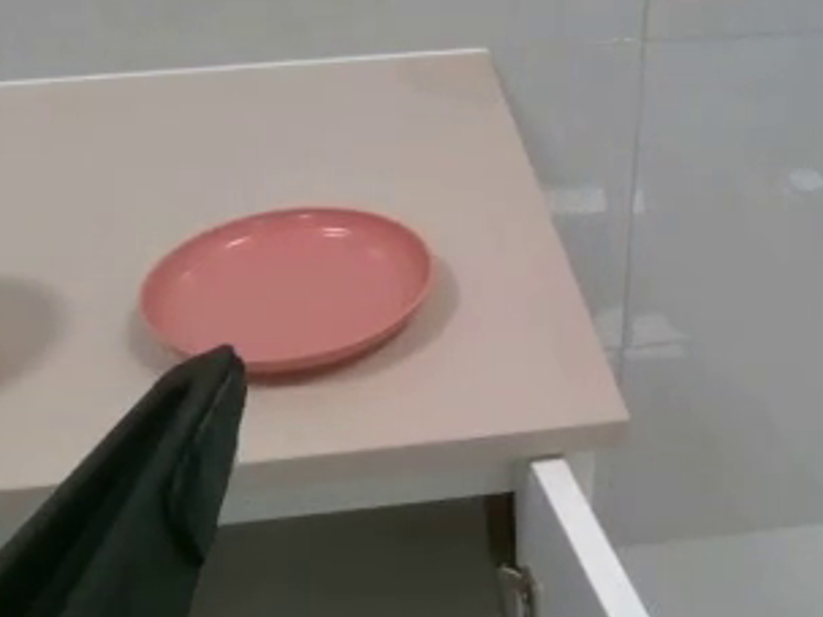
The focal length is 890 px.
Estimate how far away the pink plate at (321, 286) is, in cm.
50.9
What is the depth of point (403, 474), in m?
0.45
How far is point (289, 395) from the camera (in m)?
0.47
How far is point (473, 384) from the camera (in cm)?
47.5
